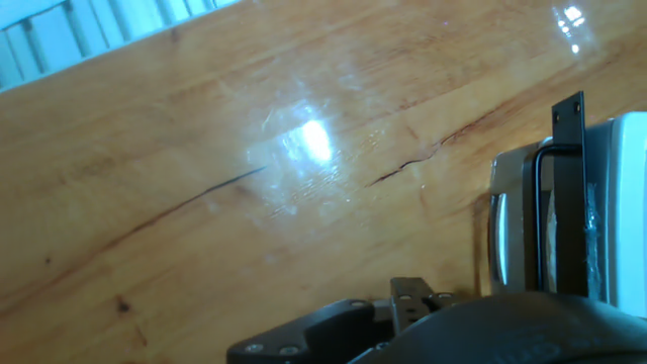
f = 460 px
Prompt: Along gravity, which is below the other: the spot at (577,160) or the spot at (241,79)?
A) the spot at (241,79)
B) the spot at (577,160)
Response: A) the spot at (241,79)

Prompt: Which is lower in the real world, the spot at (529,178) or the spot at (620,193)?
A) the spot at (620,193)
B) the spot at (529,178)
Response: B) the spot at (529,178)

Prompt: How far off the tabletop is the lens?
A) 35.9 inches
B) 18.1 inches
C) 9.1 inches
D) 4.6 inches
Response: B) 18.1 inches

